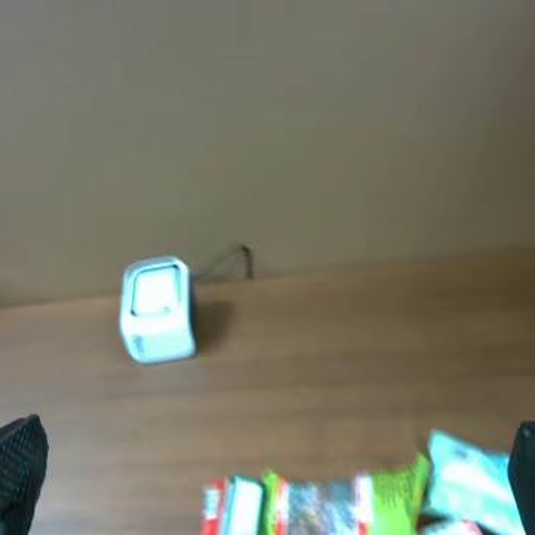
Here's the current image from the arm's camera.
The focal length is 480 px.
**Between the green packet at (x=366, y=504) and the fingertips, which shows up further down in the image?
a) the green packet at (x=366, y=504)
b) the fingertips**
a

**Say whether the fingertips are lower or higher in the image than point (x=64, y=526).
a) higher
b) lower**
a

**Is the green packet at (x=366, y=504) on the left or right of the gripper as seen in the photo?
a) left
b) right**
b

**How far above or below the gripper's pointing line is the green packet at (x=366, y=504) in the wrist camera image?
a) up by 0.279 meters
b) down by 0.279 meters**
b

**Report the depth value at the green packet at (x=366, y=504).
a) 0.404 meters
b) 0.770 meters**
a

